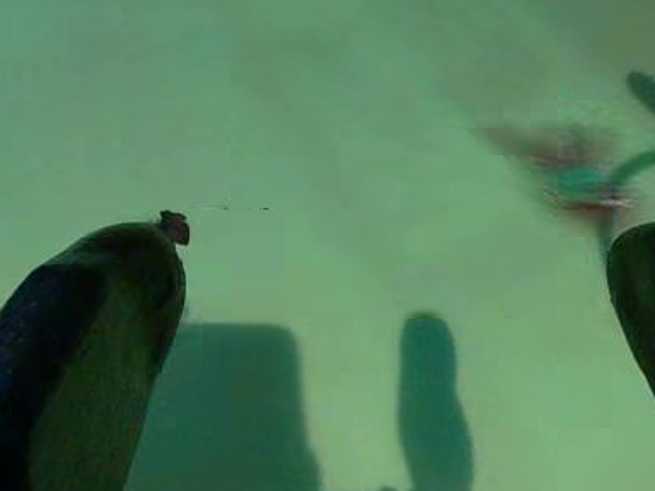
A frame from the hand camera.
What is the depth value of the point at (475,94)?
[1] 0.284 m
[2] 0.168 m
1

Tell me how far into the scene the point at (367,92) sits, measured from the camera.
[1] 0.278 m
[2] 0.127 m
1

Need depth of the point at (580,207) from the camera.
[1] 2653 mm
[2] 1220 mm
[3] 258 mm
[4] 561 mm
3

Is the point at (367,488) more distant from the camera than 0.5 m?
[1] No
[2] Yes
1

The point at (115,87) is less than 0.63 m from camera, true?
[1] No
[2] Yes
2

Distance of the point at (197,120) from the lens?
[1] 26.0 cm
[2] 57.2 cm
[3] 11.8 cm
1

